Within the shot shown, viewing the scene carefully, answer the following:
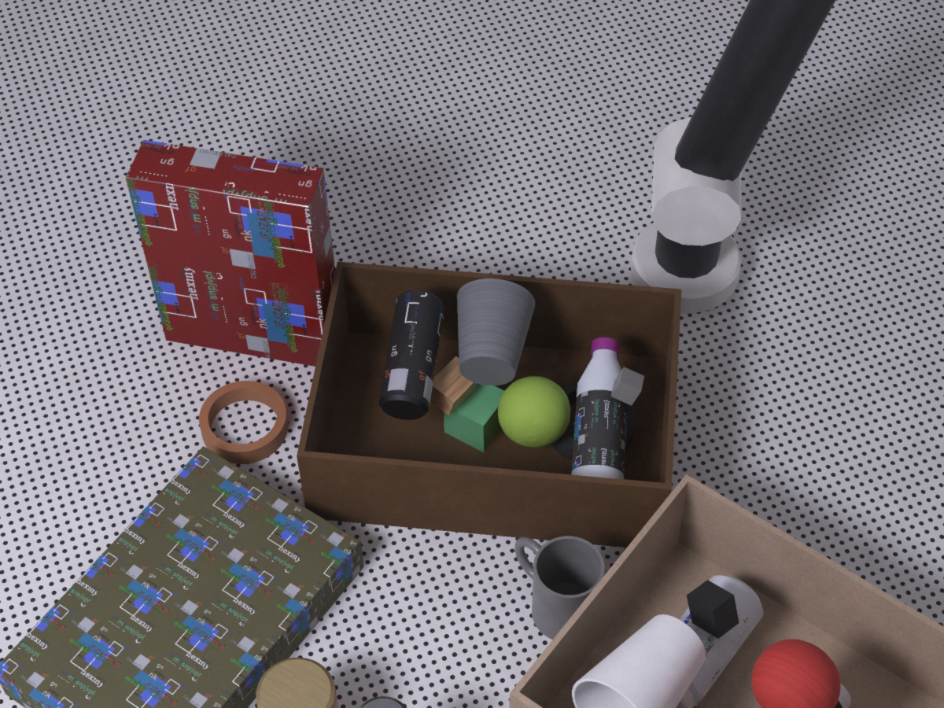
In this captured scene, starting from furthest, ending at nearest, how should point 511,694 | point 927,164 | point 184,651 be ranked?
point 927,164 > point 184,651 > point 511,694

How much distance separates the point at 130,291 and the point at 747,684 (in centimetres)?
85.2

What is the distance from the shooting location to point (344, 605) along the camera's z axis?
1.771 meters

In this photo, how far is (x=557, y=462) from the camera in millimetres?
1872

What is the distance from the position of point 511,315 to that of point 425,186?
1.202 ft

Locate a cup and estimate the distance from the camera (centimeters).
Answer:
(644, 669), 156.2 centimeters

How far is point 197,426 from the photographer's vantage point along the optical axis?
1.909m

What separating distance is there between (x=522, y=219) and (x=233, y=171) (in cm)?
44.8

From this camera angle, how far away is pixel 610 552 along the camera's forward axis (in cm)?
180.5

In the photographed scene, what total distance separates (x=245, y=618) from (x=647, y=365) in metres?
0.552

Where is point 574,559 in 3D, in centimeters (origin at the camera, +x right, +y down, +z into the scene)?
(10.4, 20.9, 174.0)

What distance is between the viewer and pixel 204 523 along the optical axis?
176.9 centimetres

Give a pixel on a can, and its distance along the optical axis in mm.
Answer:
[411,355], 1794 mm

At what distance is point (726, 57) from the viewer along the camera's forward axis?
175.0 cm

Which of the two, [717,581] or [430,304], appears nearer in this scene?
[717,581]

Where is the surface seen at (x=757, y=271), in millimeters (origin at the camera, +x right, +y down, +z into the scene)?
(340, -98, 2036)

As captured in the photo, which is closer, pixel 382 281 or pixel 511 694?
pixel 511 694

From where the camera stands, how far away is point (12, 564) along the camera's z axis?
1.804m

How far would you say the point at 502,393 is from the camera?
186.5cm
